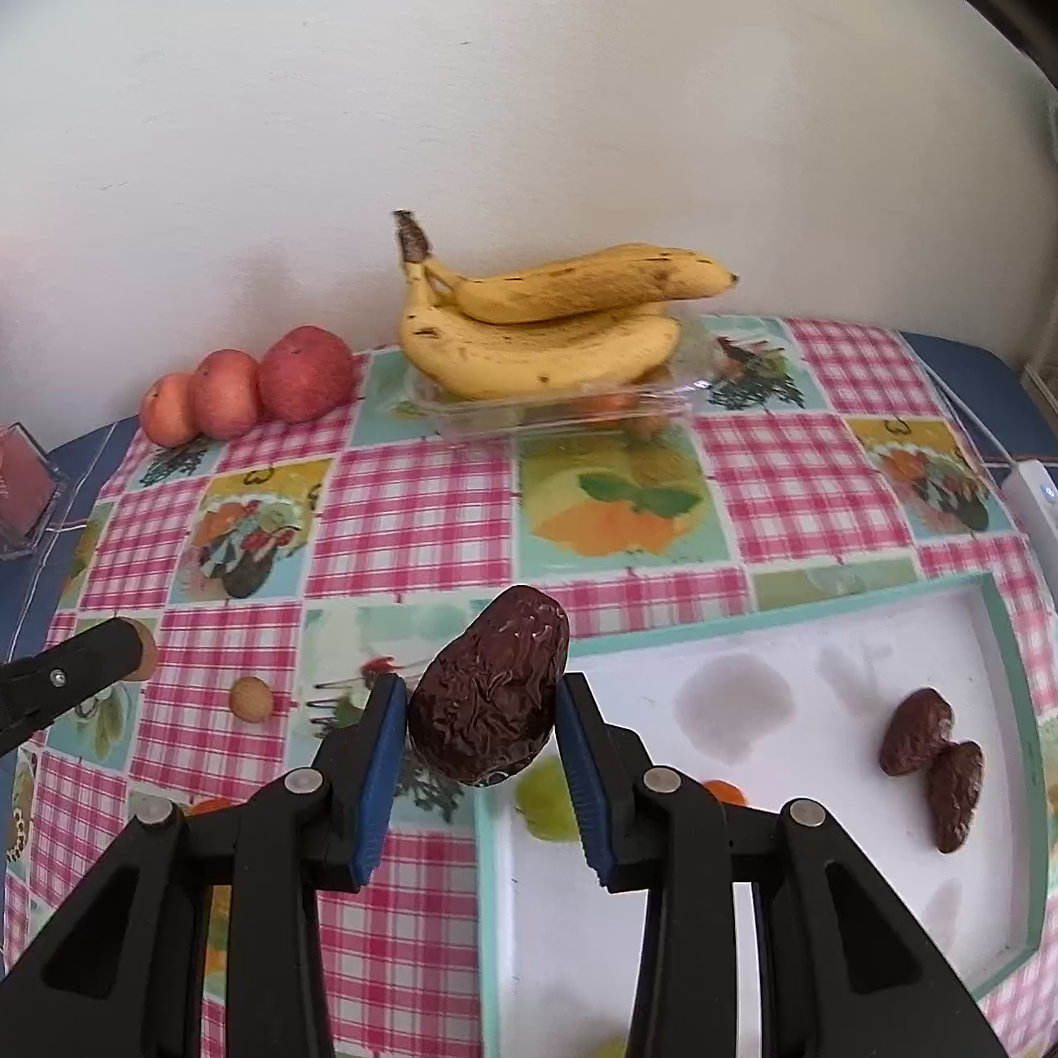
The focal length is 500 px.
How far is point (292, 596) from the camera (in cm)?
28.4
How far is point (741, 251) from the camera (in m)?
0.306
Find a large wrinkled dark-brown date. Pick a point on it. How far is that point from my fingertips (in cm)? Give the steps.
Where the fingertips would meet: pixel (479, 697), depth ≈ 12.9 cm
Large wrinkled dark-brown date: pixel (491, 692), depth ≈ 11.4 cm
Ahead = object depth - fingertip depth = 11.4 - 12.9 = -1.5 cm
Right of the fingertips ≈ 0.2 cm
Down from the fingertips ≈ -0.5 cm
Total distance = √(ahead² + right² + down²) = √((-1.5)² + 0.2² + (-0.5)²) = 1.6 cm
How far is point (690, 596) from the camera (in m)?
0.232
